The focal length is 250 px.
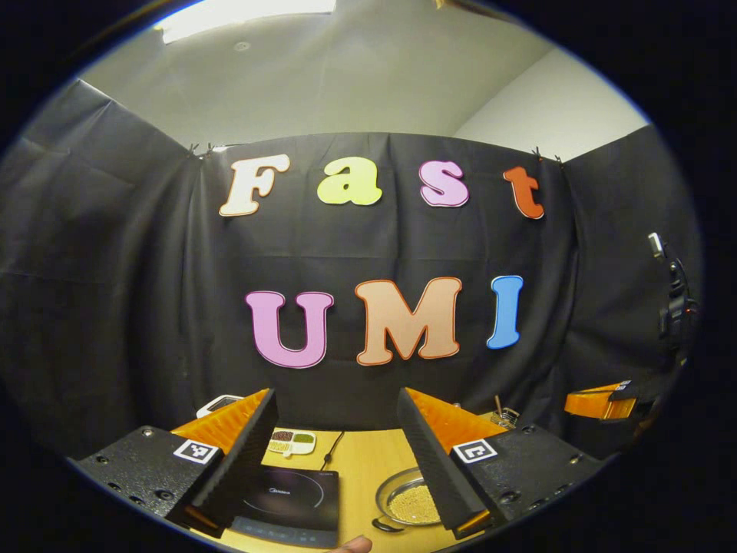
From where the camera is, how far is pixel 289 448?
1.839 ft

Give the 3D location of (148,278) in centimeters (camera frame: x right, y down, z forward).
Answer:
(-73.3, 0.4, 57.8)

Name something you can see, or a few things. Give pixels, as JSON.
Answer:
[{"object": "round steel pot", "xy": [411, 503]}]

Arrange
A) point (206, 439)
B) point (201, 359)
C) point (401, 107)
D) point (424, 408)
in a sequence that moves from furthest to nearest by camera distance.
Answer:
point (401, 107) → point (201, 359) → point (424, 408) → point (206, 439)

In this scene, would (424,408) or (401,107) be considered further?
(401,107)

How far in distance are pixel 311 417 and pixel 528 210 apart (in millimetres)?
1172

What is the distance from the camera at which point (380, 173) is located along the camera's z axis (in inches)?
31.10

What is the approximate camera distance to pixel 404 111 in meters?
1.80

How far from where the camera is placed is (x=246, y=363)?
0.72 meters

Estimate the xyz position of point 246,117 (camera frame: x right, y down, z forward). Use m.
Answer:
(-1.070, -1.712, 1.608)

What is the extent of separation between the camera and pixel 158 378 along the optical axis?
1.766 ft

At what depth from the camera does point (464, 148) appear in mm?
814

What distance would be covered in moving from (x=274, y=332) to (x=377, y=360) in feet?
1.13

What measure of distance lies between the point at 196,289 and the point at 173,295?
0.324 ft

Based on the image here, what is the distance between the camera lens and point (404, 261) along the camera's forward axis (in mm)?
755

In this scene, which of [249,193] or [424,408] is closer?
[424,408]

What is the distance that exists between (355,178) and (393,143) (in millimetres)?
251

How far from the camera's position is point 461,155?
2.651ft
